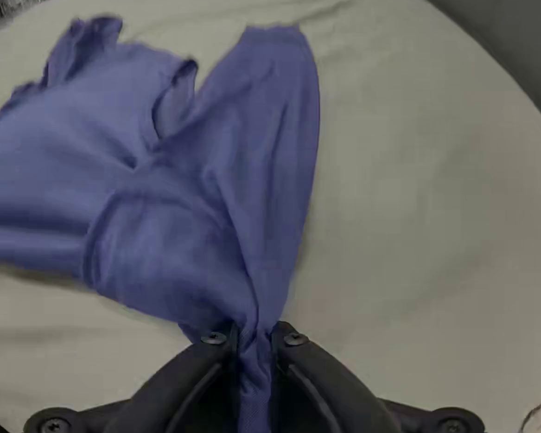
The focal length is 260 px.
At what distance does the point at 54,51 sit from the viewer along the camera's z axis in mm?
269

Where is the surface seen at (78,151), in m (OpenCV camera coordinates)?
(-0.187, -0.063, 0.207)

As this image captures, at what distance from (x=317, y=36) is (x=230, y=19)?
0.15 meters

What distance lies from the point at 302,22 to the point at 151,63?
25.4 centimetres

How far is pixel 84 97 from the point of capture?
0.24 metres

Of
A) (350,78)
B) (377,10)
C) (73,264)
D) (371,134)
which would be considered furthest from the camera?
(377,10)

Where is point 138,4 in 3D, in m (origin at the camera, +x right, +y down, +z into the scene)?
(-0.292, -0.484, 0.420)

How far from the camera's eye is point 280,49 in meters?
0.29

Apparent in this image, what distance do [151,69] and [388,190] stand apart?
292 mm

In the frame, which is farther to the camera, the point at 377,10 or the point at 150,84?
the point at 377,10

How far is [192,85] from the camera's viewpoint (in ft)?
0.86

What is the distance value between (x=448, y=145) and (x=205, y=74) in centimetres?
27.9

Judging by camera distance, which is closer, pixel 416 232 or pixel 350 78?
pixel 416 232

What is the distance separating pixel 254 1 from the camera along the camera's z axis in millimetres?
405

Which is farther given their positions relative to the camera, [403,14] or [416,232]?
[403,14]

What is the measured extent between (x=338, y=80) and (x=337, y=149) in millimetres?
112

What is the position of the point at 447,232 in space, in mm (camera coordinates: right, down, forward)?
(152, 14, 195)

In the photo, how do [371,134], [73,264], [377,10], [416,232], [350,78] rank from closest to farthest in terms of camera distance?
[73,264] → [416,232] → [371,134] → [350,78] → [377,10]

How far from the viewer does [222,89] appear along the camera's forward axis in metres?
0.25

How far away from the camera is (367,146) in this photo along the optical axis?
220 millimetres

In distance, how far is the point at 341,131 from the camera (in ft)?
0.74

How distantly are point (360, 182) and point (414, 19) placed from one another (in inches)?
22.28

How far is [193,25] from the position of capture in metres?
0.34
